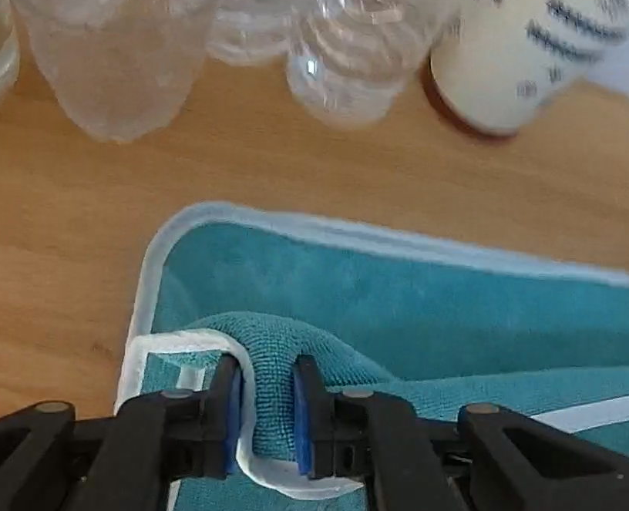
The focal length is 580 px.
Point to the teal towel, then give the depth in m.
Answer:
[461,307], 0.255 m

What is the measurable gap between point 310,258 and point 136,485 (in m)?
0.179

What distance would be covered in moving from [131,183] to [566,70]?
0.671 ft

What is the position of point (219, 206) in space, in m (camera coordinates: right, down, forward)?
(-0.040, -0.021, 0.243)

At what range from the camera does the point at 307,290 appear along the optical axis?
0.238 metres

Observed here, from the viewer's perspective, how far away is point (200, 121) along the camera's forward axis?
26.3cm

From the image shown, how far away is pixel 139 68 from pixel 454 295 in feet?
0.545

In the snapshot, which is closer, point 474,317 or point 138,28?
point 138,28

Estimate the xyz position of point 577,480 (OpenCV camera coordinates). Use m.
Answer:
(0.036, 0.030, 0.068)

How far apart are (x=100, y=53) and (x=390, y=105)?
0.157 m

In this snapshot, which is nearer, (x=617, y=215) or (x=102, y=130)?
(x=102, y=130)

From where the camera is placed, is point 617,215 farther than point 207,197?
Yes

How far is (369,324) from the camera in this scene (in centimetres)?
24.0

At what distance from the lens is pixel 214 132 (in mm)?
263

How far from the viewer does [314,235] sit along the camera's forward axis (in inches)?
9.73

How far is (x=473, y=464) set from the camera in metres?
0.084

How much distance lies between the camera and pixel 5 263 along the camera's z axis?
215 millimetres

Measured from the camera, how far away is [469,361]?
0.247m
